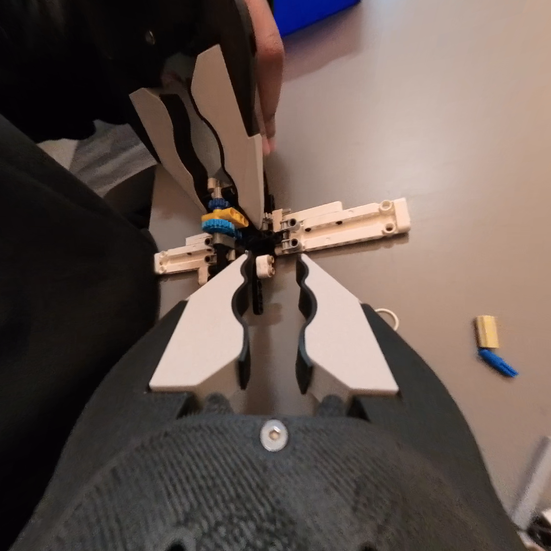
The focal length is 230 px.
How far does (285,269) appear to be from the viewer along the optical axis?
0.187m

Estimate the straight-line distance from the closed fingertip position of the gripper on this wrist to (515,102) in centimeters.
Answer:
19.0

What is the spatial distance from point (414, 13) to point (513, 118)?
0.518 ft

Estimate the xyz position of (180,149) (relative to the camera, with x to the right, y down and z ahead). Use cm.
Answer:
(-6.3, -8.4, 15.4)

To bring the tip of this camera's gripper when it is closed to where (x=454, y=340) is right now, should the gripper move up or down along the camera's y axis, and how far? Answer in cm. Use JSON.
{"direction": "down", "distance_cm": 5.1}

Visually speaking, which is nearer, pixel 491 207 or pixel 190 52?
pixel 190 52

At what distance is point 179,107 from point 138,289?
153mm

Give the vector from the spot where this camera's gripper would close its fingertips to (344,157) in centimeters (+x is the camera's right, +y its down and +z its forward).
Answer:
(5.9, -8.7, 4.5)

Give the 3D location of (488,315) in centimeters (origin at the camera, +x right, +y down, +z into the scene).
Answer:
(11.6, 2.2, 12.6)

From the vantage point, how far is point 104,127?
233.3cm

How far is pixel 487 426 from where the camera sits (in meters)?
0.112

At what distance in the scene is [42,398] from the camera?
0.142 meters

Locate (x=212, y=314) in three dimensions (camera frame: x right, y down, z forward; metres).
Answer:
(-0.024, 0.015, 0.087)

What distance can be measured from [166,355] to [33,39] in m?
0.331

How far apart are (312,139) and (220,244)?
0.144 m

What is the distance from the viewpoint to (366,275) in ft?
0.522

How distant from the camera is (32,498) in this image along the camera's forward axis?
13.7cm

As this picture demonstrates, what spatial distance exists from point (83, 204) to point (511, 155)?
13.05 inches

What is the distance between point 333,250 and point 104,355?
19.1 centimetres

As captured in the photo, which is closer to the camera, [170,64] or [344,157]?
[170,64]

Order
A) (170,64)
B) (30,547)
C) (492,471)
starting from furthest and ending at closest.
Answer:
1. (170,64)
2. (492,471)
3. (30,547)

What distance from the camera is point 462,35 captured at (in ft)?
0.614

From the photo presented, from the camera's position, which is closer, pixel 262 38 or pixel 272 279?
pixel 262 38

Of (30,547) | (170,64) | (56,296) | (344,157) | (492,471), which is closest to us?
(30,547)

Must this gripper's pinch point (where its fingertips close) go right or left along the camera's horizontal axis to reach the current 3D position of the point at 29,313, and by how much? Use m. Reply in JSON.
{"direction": "left", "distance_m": 0.161}

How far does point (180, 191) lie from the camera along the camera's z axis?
27.9 cm

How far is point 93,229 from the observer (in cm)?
20.6
